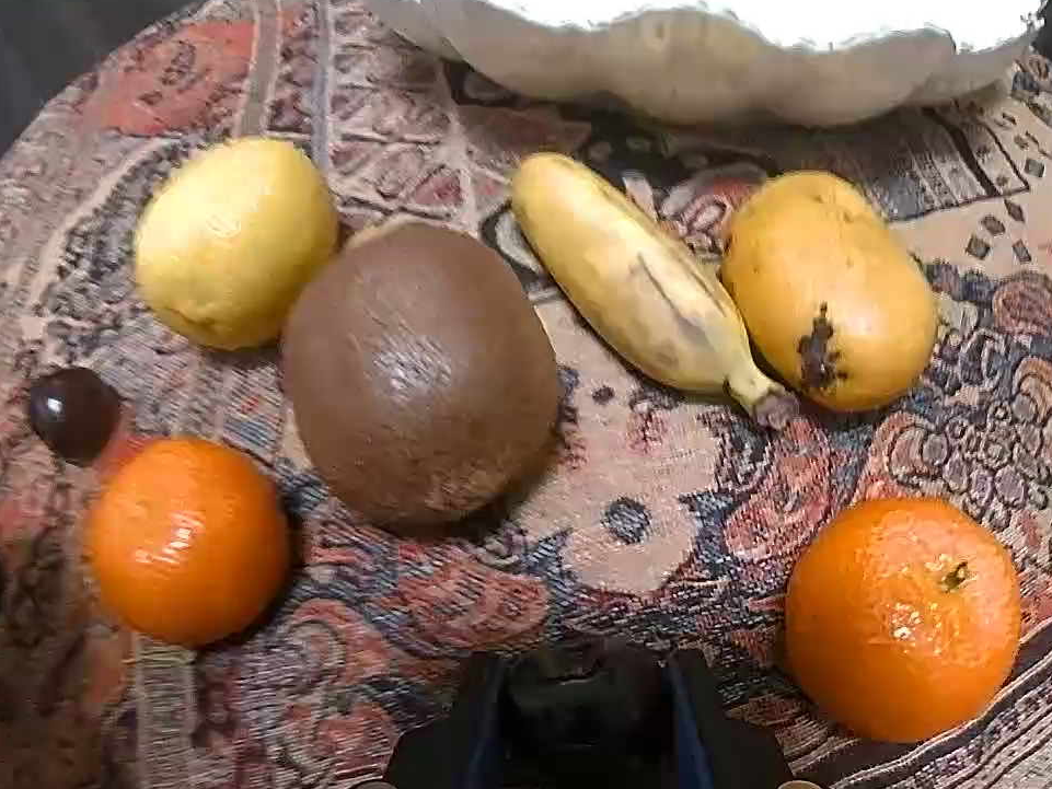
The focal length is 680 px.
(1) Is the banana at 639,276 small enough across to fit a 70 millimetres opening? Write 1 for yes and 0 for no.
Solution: 1
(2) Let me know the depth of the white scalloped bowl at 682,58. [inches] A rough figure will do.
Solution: Roughly 6 inches.
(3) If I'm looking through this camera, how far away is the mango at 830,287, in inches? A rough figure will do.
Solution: Roughly 5 inches.
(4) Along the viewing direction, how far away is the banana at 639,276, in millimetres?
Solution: Roughly 149 millimetres.
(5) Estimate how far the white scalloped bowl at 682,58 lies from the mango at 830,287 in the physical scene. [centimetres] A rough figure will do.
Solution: Roughly 8 centimetres.
